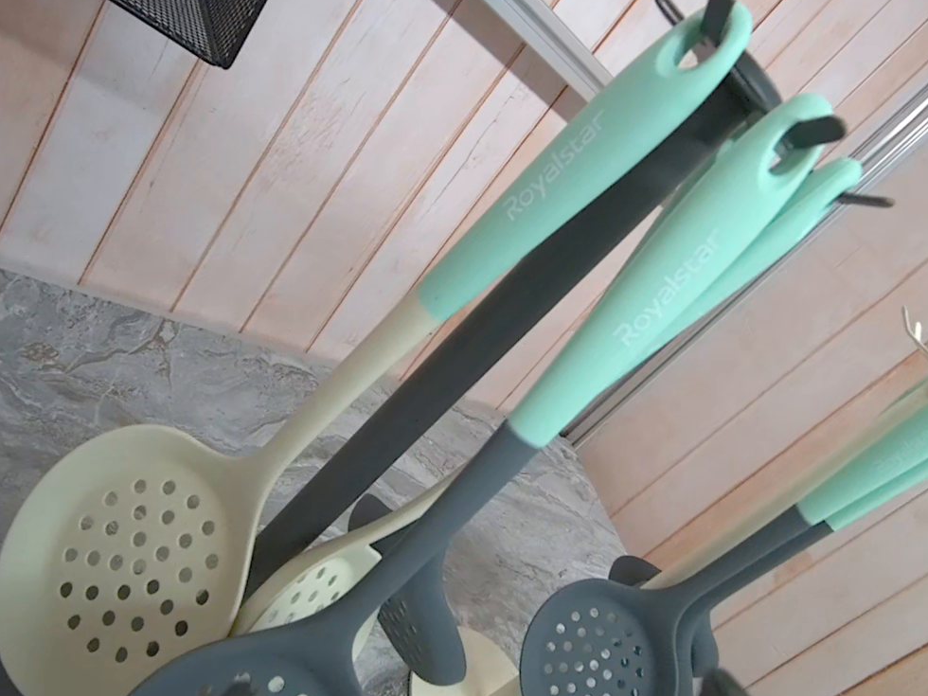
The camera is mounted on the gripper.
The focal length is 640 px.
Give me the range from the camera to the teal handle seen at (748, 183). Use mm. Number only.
152
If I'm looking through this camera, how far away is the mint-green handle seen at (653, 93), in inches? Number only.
6.0
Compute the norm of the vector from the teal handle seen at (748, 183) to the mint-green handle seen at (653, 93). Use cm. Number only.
3.0
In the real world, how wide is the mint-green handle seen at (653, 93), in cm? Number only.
1.8
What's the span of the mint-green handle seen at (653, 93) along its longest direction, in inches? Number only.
4.5
